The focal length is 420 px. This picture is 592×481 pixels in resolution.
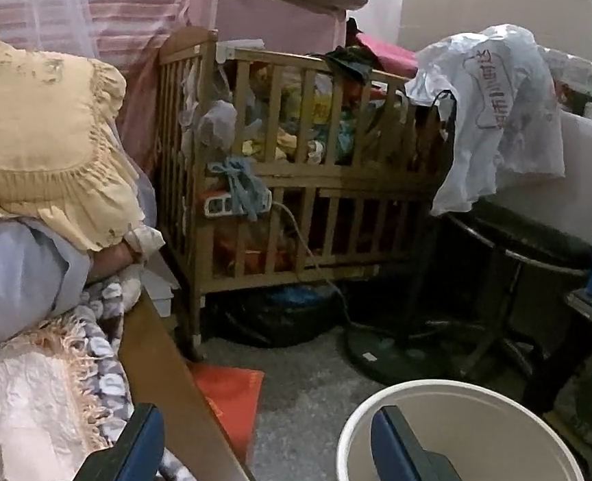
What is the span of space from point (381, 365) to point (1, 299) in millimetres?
1025

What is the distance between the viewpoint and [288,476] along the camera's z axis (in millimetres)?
808

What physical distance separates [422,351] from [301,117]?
78.5cm

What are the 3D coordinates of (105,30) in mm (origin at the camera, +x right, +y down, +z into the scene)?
(-660, -796, 1294)

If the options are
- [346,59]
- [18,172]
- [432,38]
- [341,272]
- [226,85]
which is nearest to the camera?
[18,172]

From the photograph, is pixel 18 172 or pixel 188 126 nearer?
pixel 18 172

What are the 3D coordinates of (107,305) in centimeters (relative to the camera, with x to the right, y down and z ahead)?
(-22.1, 7.2, 45.8)

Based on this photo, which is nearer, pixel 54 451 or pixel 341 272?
pixel 54 451

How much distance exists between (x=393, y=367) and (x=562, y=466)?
0.836 metres

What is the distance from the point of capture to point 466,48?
2.935 feet

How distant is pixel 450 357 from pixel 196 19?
1.284 metres

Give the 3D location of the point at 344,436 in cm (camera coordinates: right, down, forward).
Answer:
(4.6, 17.3, 34.8)

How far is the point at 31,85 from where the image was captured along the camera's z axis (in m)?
0.452

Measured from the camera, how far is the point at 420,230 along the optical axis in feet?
4.327

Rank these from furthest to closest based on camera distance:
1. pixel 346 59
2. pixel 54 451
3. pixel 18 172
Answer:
pixel 346 59
pixel 18 172
pixel 54 451

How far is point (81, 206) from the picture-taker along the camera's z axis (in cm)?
42.6

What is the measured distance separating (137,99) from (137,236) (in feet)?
3.544

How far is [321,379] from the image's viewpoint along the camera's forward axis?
3.733ft

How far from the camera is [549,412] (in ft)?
2.884

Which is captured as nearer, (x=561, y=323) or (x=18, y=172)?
(x=18, y=172)

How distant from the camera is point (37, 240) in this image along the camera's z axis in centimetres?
40.0

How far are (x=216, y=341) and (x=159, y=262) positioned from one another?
0.971 feet

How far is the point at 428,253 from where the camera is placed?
116.8 centimetres
